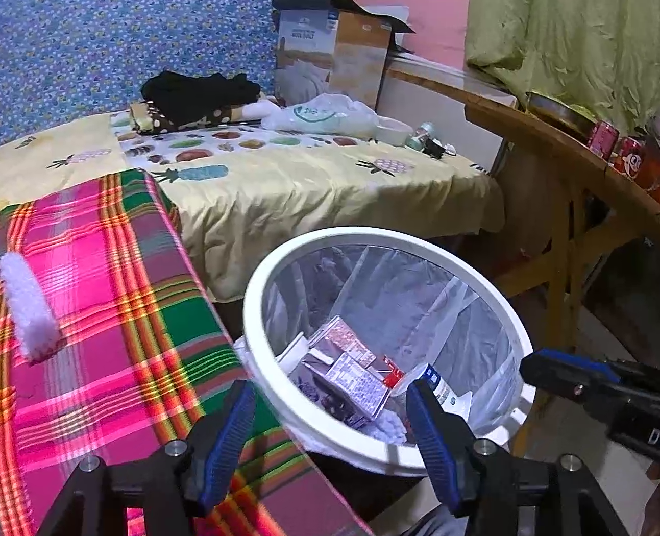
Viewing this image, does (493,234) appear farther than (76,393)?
Yes

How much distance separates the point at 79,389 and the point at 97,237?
0.167 m

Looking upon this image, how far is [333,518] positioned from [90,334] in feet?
0.617

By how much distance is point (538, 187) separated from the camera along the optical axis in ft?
2.881

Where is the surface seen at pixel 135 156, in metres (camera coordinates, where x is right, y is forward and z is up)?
(-0.474, 0.633, 0.288)

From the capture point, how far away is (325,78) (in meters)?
1.041

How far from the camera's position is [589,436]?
22.91 inches

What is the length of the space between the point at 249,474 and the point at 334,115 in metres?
1.021

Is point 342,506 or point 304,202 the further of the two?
point 304,202

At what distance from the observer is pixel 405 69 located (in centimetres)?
113.2

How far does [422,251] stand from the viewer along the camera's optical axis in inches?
12.75

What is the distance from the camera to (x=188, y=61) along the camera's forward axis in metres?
1.017

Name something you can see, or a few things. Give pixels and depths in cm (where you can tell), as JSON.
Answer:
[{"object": "white fluffy roll", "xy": [28, 309]}, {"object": "yellow sheet", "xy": [311, 191], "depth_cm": 60.4}, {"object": "pink-and-green plaid cloth", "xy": [81, 355], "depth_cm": 15.0}, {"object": "white bin", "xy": [255, 303], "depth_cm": 21.1}, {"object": "purple drink carton", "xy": [352, 385], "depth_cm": 21.6}, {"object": "wooden table", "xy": [566, 161]}]

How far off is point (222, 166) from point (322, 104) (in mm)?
542

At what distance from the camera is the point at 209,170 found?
59.5cm

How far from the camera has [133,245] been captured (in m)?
0.245

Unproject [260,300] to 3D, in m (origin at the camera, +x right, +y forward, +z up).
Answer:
(-0.048, 0.214, -0.022)

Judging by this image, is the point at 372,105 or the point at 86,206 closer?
the point at 86,206
